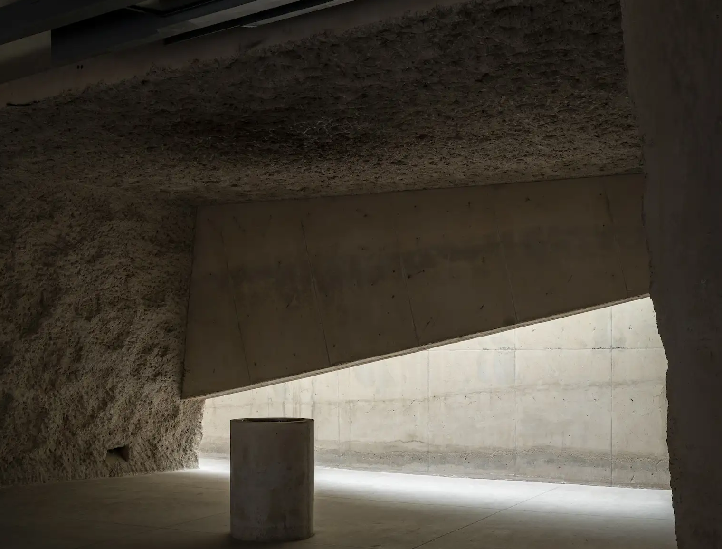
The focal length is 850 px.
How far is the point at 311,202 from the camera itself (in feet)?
28.0

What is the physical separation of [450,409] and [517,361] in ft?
3.50

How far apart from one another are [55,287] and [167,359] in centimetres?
152

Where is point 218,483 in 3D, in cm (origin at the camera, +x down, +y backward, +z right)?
(207, -848, -141)

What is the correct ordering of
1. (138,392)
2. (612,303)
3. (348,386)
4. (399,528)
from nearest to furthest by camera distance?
1. (399,528)
2. (612,303)
3. (138,392)
4. (348,386)

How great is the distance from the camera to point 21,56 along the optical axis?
490 centimetres

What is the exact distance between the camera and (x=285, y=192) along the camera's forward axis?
27.3 ft

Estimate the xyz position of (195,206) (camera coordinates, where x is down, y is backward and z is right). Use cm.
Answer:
(-74, -925, -178)

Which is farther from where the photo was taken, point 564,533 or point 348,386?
point 348,386

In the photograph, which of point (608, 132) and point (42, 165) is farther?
point (42, 165)

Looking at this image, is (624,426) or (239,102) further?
(624,426)

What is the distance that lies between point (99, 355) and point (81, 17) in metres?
5.14

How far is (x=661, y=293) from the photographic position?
3.03m

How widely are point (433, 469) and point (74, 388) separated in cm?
430

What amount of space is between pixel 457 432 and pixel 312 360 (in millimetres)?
2533

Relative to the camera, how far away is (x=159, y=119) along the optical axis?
5.58 m

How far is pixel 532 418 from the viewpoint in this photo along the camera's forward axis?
971 cm

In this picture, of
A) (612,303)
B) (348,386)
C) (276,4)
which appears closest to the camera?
(276,4)

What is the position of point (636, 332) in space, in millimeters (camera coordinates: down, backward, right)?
(641, -9248, 3046)

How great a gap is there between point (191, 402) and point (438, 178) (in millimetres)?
3969

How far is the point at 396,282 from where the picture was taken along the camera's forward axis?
810 centimetres

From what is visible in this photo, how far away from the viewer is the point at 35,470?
810 centimetres

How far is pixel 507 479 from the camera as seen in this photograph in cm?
949
